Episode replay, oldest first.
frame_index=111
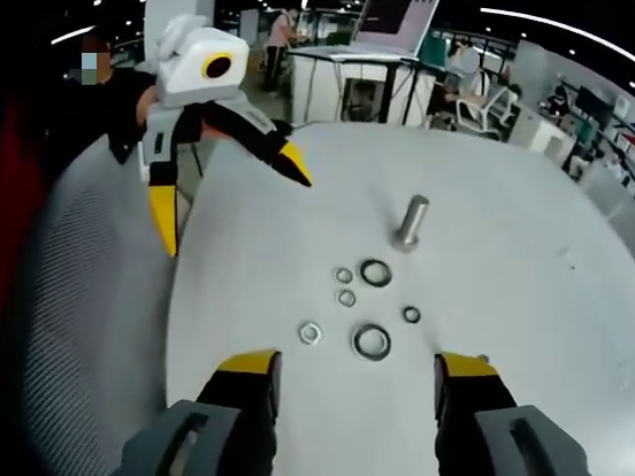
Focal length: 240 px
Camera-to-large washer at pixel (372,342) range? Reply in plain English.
It's roughly 191 mm from the lens.
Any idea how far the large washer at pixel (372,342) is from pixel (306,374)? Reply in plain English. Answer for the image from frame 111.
Estimated: 62 mm.
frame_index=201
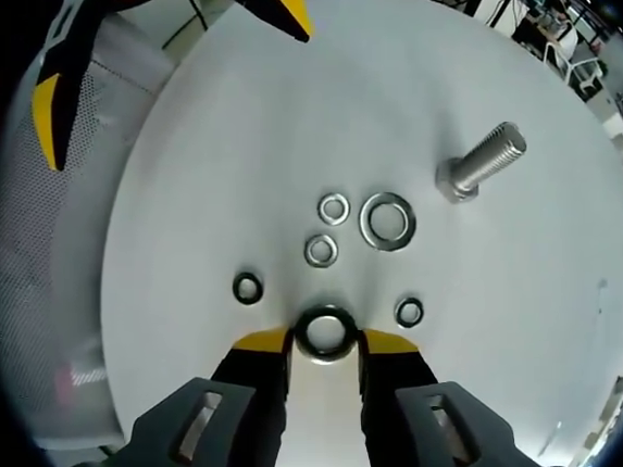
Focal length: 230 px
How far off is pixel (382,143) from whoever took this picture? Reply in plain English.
Estimated at 138 mm.
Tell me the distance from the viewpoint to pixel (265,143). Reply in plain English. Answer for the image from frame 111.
Approximately 212 mm.
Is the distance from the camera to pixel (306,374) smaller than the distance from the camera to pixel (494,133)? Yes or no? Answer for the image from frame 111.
Yes
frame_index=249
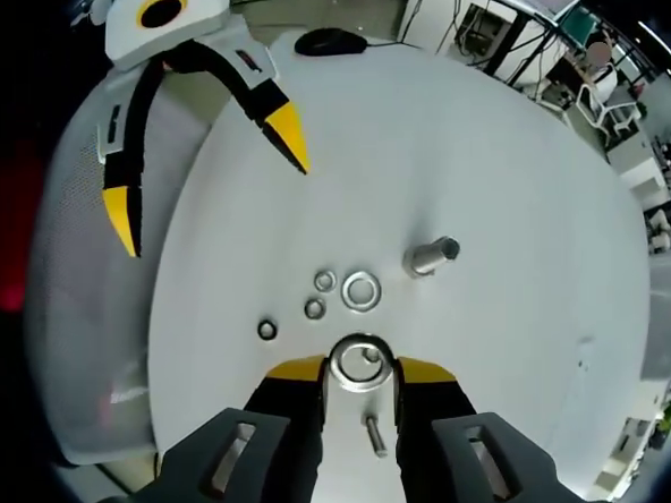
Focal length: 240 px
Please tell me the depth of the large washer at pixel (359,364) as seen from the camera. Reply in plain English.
About 194 mm from the camera.
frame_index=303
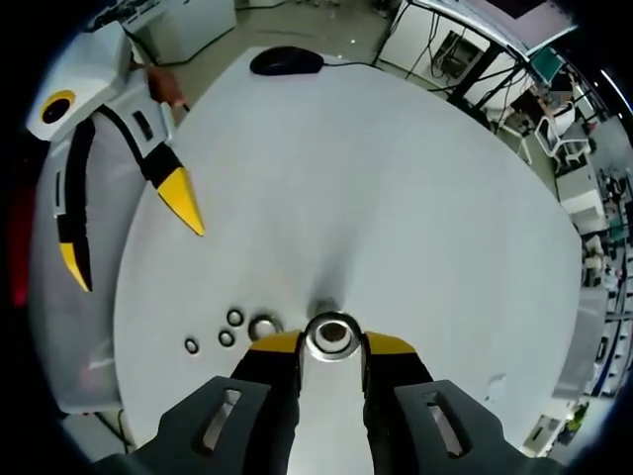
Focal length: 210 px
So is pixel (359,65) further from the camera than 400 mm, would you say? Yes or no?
No
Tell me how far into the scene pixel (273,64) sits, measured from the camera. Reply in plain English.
The depth is 213 mm.
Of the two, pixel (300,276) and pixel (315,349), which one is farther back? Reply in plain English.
Pixel (300,276) is the more distant one.
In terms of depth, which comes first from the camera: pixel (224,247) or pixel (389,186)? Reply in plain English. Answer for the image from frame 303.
Should be pixel (224,247).
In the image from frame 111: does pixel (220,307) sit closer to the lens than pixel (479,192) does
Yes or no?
Yes
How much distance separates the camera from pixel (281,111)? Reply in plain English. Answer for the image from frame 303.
Around 221 mm.
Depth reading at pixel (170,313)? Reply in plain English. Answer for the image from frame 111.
It's 203 mm away.
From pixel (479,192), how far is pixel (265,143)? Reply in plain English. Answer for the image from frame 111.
My estimate is 365 mm.
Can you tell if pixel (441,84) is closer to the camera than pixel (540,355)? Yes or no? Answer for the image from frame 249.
No
